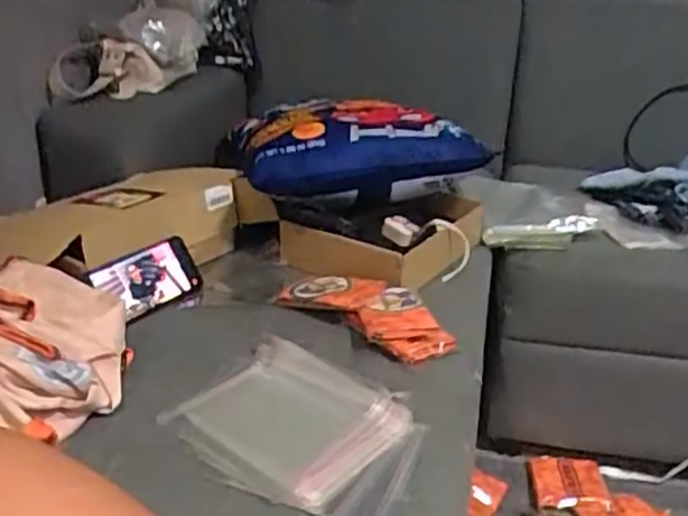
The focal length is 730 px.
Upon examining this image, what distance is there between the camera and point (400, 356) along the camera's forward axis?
85.2cm

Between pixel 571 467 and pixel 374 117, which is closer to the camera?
pixel 374 117

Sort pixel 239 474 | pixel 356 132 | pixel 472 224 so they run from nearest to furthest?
pixel 239 474, pixel 356 132, pixel 472 224

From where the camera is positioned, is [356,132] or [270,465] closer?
[270,465]

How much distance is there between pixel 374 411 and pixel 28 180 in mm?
738

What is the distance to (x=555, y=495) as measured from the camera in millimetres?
1184

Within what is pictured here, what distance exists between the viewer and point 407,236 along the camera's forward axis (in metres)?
1.05

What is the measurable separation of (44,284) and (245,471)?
321 millimetres

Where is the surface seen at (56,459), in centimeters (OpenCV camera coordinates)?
(-12.3, 8.6, 31.4)

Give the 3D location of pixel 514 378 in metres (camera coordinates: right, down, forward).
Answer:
(0.295, 0.209, 1.252)

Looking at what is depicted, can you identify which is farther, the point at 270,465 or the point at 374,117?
the point at 374,117

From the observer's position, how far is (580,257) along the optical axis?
118.2 centimetres

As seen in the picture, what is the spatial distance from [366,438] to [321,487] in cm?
8.4

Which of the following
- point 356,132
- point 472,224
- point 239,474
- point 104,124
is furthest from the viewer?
point 104,124

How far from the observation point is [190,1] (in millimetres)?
1393

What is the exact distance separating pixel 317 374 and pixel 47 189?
658mm

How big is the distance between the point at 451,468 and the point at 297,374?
0.666 ft

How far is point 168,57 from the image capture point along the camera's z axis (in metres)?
1.22

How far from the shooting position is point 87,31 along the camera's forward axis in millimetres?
1214

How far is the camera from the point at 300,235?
1037 mm

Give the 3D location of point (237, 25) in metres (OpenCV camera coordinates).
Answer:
(-0.218, -0.477, 1.496)

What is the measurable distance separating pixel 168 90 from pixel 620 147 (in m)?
0.97

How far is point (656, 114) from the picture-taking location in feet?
4.87
